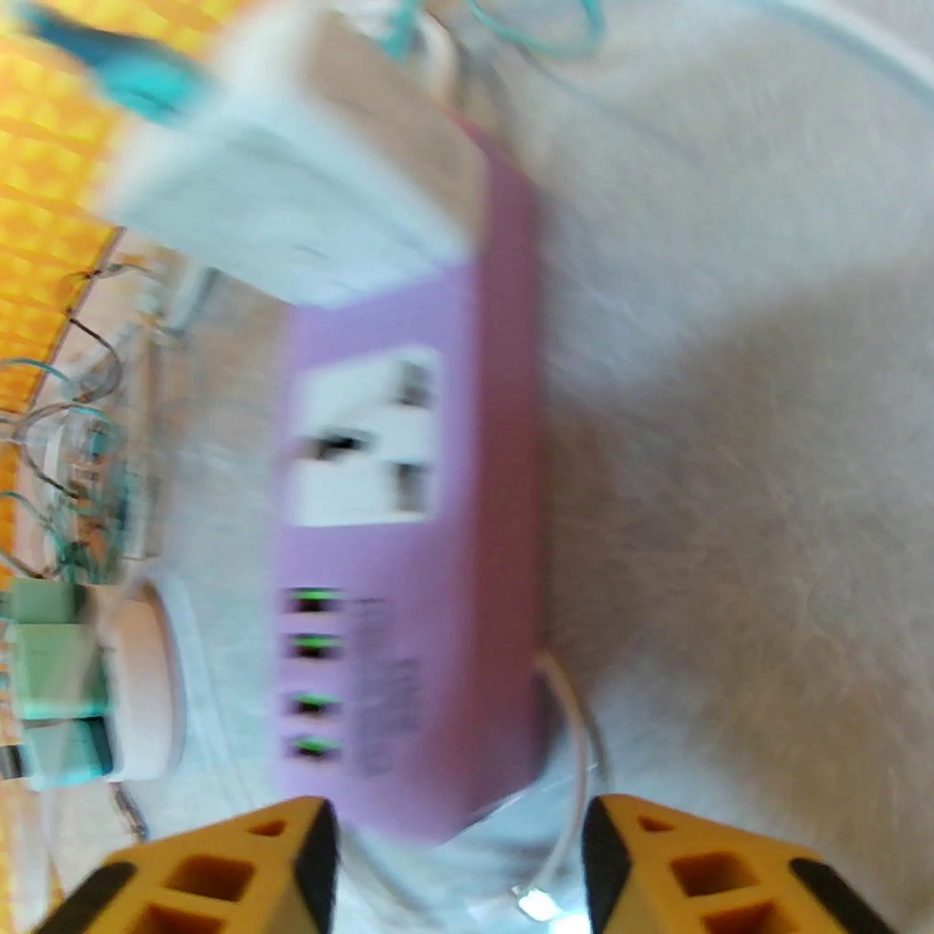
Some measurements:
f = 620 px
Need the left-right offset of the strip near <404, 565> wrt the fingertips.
0.4 inches to the left, more or less.
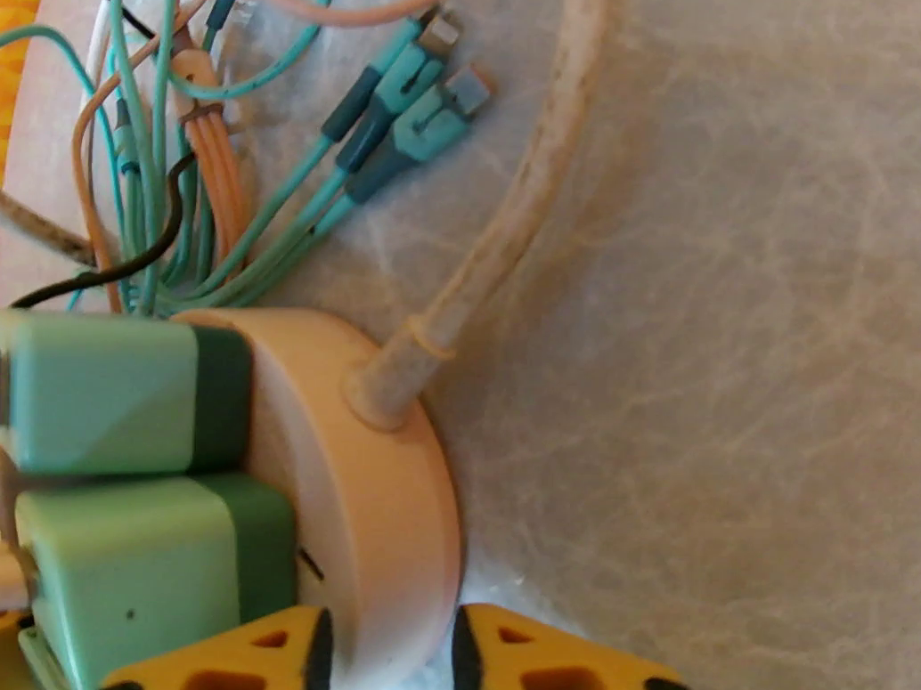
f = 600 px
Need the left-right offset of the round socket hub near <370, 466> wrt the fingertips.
0.1 inches to the left, more or less.
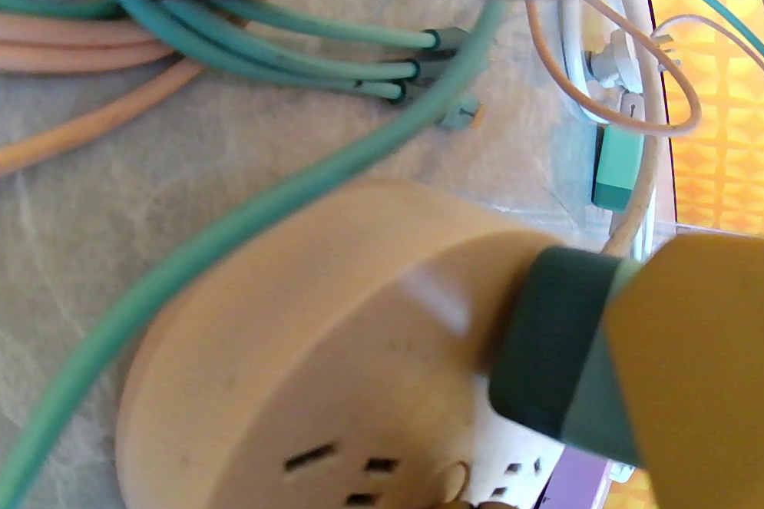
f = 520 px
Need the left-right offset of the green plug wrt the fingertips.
0.7 inches to the right, more or less.
